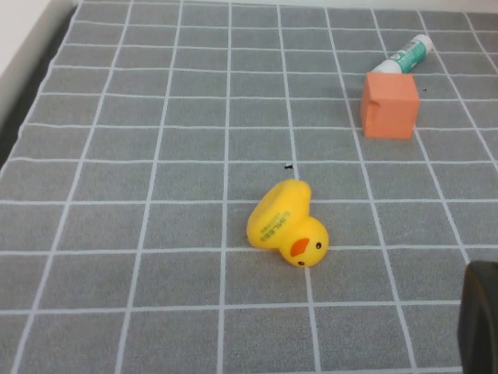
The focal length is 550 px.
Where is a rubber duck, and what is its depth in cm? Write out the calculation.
Location: (286, 223)
Edges: (257, 204), (328, 237)
Span in the image = sqrt((328 - 257)^2 + (237 - 204)^2) = 78 px
True span: about 4.5 cm
Distance from the camera = focal length * true span / span in the image = 550 * 4.5 / 78 = 31.7 cm
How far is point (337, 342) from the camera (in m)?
0.276
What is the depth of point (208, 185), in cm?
35.5
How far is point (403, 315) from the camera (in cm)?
29.1
